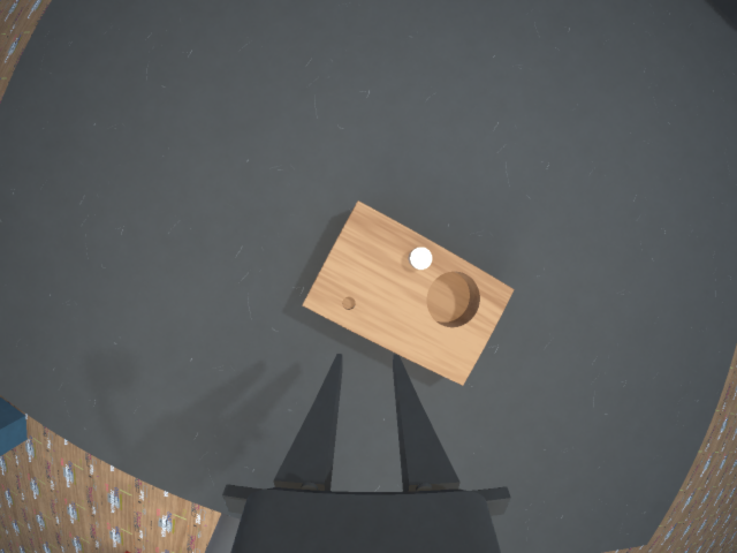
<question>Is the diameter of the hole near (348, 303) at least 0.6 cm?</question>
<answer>yes</answer>
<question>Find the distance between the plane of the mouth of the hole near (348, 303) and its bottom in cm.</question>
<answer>0.5</answer>
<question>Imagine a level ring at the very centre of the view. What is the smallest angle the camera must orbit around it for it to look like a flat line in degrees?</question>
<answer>85</answer>
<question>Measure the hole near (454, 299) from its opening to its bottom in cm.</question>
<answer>2.3</answer>
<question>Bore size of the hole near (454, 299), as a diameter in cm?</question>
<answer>4.1</answer>
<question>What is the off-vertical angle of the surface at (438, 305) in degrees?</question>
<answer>90</answer>
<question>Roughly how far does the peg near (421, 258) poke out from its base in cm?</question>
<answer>0.9</answer>
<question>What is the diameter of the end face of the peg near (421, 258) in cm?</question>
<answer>1.5</answer>
